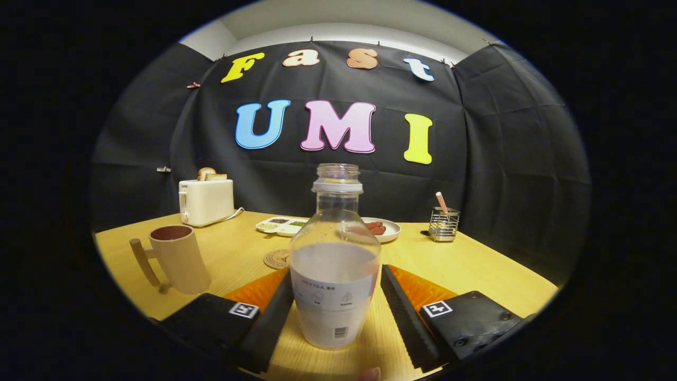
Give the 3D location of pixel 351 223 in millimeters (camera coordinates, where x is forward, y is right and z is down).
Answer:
(113, 6, 19)

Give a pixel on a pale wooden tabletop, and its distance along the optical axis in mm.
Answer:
(476, 264), 274 mm

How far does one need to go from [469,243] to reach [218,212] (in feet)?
2.750

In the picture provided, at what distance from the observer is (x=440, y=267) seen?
292 millimetres

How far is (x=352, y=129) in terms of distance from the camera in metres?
0.741

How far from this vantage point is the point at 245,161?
762 millimetres

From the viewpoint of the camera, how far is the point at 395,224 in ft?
1.660

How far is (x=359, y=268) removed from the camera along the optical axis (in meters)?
0.101

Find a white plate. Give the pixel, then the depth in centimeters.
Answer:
(389, 230), 49.9 centimeters

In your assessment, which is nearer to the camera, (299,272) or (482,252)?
(299,272)

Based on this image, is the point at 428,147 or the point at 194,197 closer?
the point at 194,197

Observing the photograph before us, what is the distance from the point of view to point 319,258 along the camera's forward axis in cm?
10.0

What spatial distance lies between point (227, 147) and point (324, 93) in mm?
612

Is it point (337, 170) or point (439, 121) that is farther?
point (439, 121)

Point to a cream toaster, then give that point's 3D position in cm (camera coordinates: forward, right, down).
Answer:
(206, 201), at (43.9, -44.7, 1.5)

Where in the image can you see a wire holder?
(443, 224)

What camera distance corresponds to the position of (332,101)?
73.1 cm

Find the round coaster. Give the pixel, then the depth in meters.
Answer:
[277, 259], 0.276 meters

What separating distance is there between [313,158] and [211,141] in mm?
664

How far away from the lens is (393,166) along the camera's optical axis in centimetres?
75.5

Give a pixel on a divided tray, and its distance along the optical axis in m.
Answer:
(283,225), 0.459 m

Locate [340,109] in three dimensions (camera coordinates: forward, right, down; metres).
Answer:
(0.734, -0.011, -0.484)

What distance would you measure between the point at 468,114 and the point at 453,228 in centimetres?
83.9
